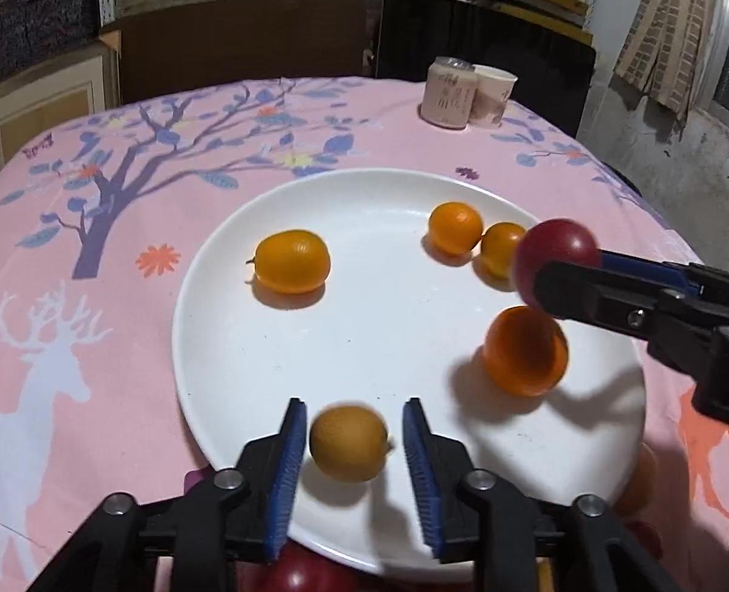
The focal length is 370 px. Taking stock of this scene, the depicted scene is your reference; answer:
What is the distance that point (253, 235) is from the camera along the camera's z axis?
210mm

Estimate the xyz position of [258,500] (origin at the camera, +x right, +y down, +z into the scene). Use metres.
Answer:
(-0.023, 0.044, 0.070)

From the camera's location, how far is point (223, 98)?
1.452ft

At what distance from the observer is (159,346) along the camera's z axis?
0.179 meters

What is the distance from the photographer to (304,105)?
1.428ft

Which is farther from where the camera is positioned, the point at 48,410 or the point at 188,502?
the point at 48,410

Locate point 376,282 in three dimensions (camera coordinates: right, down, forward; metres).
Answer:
(0.007, -0.008, 0.223)

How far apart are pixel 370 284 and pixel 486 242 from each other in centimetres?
7.9

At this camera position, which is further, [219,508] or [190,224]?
[190,224]

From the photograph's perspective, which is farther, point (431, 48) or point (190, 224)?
point (431, 48)

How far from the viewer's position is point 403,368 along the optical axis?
18.5cm

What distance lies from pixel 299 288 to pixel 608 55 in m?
1.807

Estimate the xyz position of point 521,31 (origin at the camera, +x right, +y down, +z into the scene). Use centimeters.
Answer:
(60.5, -102.1, 106.8)

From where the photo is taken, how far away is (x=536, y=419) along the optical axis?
0.171 meters

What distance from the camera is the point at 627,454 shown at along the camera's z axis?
13.4cm

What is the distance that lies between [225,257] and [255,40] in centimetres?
116.0

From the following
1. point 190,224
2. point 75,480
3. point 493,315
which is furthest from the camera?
point 190,224

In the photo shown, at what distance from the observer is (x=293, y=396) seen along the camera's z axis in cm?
16.4

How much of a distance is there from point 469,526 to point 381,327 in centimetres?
14.1

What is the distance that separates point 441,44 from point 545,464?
1333mm

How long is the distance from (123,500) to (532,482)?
0.164m

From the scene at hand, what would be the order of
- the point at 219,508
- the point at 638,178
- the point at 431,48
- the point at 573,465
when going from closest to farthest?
the point at 219,508, the point at 573,465, the point at 431,48, the point at 638,178

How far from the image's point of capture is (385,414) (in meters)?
0.165
